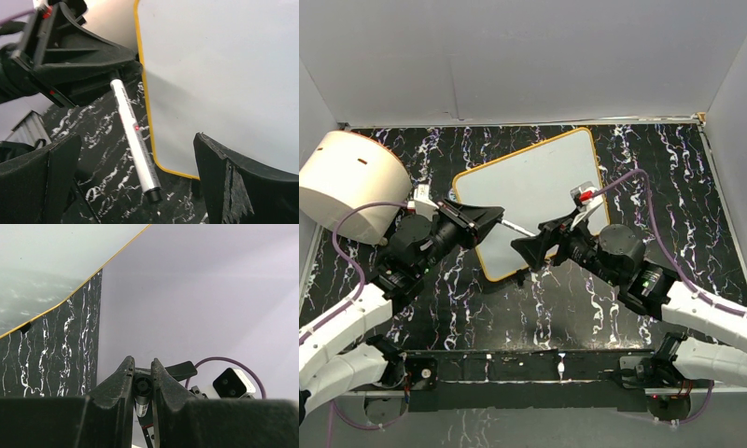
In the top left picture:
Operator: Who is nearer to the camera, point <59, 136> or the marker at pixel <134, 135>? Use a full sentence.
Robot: Between the marker at pixel <134, 135> and point <59, 136>, the nearer to the camera turns out to be the marker at pixel <134, 135>.
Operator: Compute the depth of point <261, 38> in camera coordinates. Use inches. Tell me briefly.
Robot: From the lens, point <261, 38> is about 8.1 inches away.
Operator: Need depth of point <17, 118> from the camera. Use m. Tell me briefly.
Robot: Along the camera's viewing axis, point <17, 118> is 0.671 meters out.
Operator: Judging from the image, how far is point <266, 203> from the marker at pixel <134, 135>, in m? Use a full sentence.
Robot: Going straight from point <266, 203> to the marker at pixel <134, 135> covers 0.087 meters.
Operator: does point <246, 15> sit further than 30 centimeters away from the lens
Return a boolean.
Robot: false
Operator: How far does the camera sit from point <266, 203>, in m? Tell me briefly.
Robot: Point <266, 203> is at a depth of 0.061 meters.
